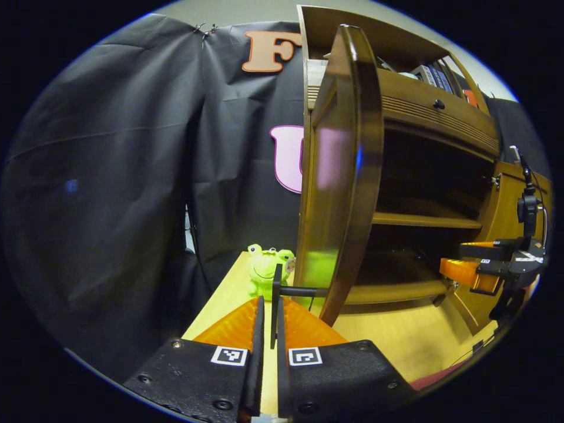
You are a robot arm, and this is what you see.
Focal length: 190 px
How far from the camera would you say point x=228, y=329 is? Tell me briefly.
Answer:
Relative to the camera, point x=228, y=329 sits at a depth of 8.0 cm.
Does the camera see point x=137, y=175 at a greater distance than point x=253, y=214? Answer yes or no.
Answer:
no
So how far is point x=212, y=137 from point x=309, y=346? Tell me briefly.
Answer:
The Euclidean distance from point x=212, y=137 to point x=309, y=346 measures 61.1 cm.
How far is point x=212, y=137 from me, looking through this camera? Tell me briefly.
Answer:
Along the camera's viewing axis, point x=212, y=137 is 52.0 cm out.
